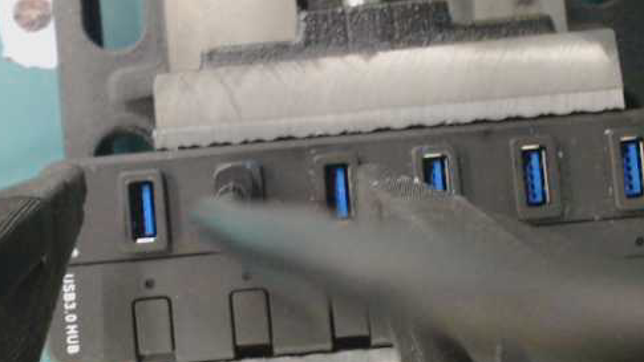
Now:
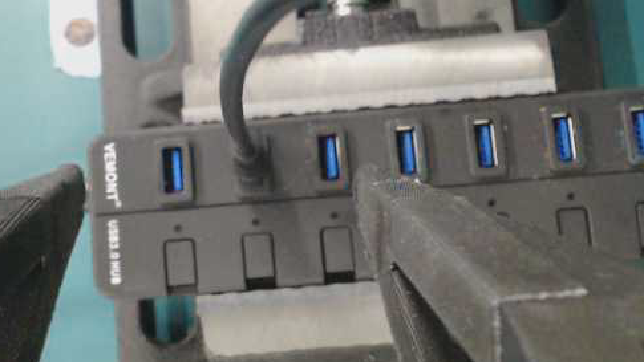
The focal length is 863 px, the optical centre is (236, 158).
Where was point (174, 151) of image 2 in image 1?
[144, 186]
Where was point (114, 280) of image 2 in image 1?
[71, 348]
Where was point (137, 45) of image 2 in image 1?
[102, 30]
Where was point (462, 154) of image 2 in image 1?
[506, 188]
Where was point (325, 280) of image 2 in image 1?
[334, 347]
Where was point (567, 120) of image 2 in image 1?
[638, 144]
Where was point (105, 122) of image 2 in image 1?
[64, 126]
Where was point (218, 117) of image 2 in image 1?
[199, 140]
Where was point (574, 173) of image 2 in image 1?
out of view
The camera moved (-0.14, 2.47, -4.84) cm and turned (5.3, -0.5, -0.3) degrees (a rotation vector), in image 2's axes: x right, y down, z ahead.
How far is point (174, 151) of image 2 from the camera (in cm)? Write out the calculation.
Same point in image 1: (144, 186)
Lens distortion: small
Corrected for the turn = (144, 186) rotated by (-5.3, 0.5, 0.3) degrees = (151, 266)
Disparity in y = 266 − 151 = 115 px
Pixels from centre = 266 − 158 = 108 px
Depth = (focal length × move down − pixels from centre × move ahead) ÷ disparity = (863 × 2.47 − 108 × (-4.84)) ÷ 115 = (2131.61 − (-522.72)) ÷ 115 = 2654.33 ÷ 115 = 23.1 cm
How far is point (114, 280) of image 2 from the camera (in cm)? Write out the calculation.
Same point in image 1: (71, 348)
Lens distortion: small
Corrected for the turn = (71, 348) rotated by (-5.3, 0.5, 0.3) degrees = (74, 432)
Disparity in y = 432 − 280 = 152 px
Pixels from centre = 432 − 158 = 274 px
Depth = (focal length × move down − pixels from centre × move ahead) ÷ disparity = (863 × 2.47 − 274 × (-4.84)) ÷ 152 = (2131.61 − (-1326.16)) ÷ 152 = 3457.77 ÷ 152 = 22.7 cm
